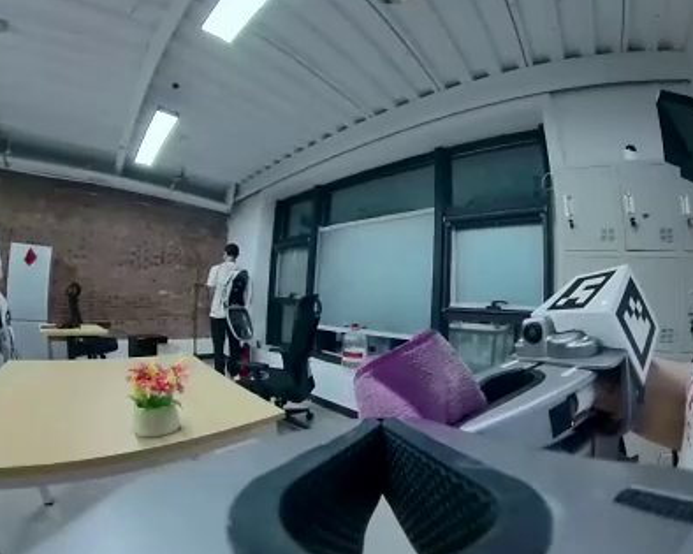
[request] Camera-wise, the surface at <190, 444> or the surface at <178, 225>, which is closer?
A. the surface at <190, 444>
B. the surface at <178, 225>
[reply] A.
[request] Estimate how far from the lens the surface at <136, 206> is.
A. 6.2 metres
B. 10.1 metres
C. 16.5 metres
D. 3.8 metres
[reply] D.
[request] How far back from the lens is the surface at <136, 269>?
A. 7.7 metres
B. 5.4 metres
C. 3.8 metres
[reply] C.
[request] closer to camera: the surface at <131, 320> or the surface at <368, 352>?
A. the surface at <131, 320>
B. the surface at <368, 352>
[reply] B.
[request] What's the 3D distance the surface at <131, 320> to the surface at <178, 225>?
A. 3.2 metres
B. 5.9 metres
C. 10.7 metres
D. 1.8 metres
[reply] D.
